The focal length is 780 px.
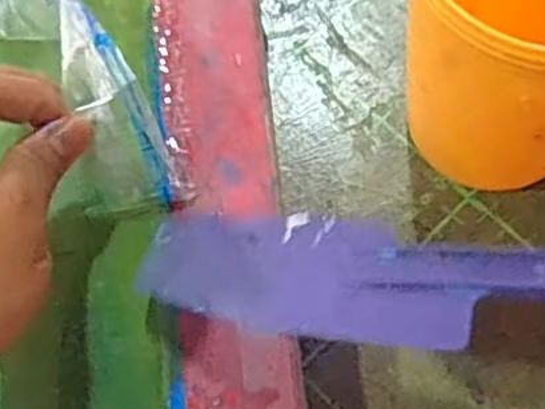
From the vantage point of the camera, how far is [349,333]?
0.239 meters

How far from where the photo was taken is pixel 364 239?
26.6cm

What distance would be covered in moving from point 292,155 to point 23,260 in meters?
0.134

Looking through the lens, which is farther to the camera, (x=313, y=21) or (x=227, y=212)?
(x=313, y=21)

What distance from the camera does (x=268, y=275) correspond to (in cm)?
26.5

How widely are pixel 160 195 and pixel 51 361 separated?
0.073 m

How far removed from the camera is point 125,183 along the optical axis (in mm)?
294

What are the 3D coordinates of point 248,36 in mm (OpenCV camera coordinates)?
(-10, -68, 320)

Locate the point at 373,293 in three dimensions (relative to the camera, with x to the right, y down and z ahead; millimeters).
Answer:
(33, 29, 247)

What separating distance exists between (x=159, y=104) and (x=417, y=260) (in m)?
0.125

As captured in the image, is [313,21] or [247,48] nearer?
[247,48]

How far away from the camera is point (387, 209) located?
32.3 cm

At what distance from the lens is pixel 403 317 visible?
238 mm

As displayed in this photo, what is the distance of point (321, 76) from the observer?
349 millimetres

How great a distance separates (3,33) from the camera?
0.331 m

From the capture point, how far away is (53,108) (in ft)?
0.881

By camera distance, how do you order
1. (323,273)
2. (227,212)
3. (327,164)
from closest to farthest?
(323,273), (227,212), (327,164)

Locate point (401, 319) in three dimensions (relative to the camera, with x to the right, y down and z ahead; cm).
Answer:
(4.0, 3.6, 23.8)

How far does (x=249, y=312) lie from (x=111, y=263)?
0.220ft

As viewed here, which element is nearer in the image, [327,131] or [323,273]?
[323,273]

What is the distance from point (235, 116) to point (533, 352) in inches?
5.91

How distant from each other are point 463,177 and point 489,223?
0.023 m

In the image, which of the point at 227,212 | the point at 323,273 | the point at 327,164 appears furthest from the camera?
the point at 327,164
